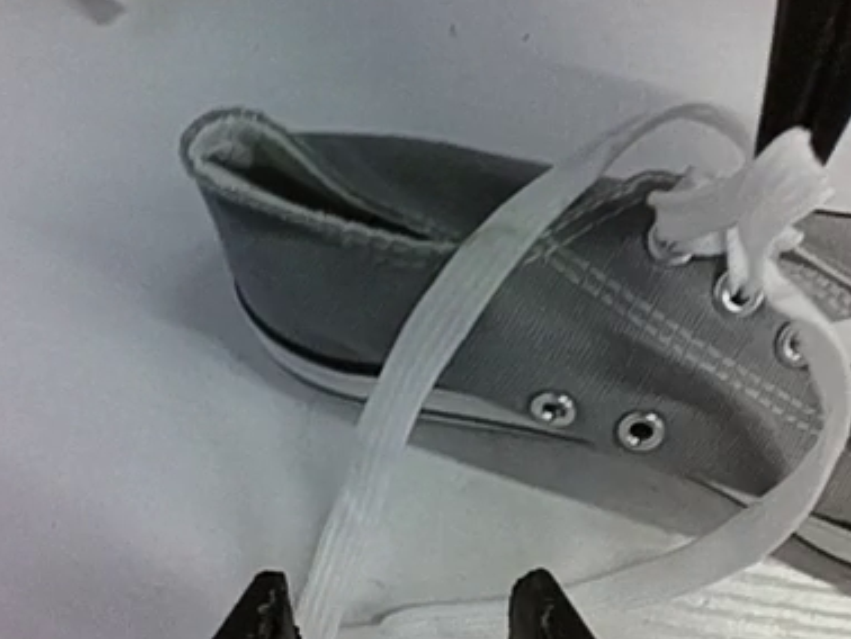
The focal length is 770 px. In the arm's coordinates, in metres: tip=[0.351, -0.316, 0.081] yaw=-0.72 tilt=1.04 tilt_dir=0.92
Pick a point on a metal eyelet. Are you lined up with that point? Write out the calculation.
Metal eyelet: at (642, 426)
Spot straight below the gripper: (456, 624)
Error right in the image ≈ 0.040 m
Error up in the image ≈ 0.032 m
Image right, in the arm's axes = (cos(yaw), sin(yaw)) = (cos(-0.72), sin(-0.72)) = (0.752, -0.659)
Image up, in the arm's axes = (-sin(yaw), cos(yaw)) = (0.659, 0.752)
Move = error right × image right + error up × image up = 0.040 × (0.752, -0.659) + 0.032 × (0.659, 0.752) = (0.051, -0.002) m
New position = tip + move = (0.351, -0.316) + (0.051, -0.002) = (0.402, -0.318) m
Distance to move = √(0.051² + (-0.002)²) = 0.051 m
Lined up (within 0.02 m)? 0.051 ≥ 0.02, so no
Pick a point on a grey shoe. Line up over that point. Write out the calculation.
Grey shoe: at (617, 345)
Spot straight below the gripper: (456, 624)
Error right in the image ≈ 0.036 m
Error up in the image ≈ 0.046 m
Image right, in the arm's axes = (cos(yaw), sin(yaw)) = (cos(-0.72), sin(-0.72)) = (0.752, -0.659)
Image up, in the arm's axes = (-sin(yaw), cos(yaw)) = (0.659, 0.752)
Move = error right × image right + error up × image up = 0.036 × (0.752, -0.659) + 0.046 × (0.659, 0.752) = (0.057, 0.011) m
New position = tip + move = (0.351, -0.316) + (0.057, 0.011) = (0.408, -0.305) m
Distance to move = √(0.057² + 0.011²) = 0.058 m
Already lined up (within 0.02 m)? 0.058 ≥ 0.02, so no
